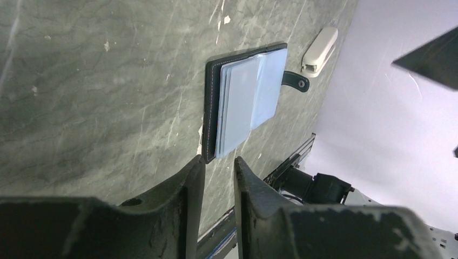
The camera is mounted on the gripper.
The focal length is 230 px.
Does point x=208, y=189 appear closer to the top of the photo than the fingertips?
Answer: no
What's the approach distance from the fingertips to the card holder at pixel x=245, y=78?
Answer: approximately 10.2 cm
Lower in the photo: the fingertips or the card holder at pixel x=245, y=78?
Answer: the fingertips
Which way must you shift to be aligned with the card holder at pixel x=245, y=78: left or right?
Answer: right
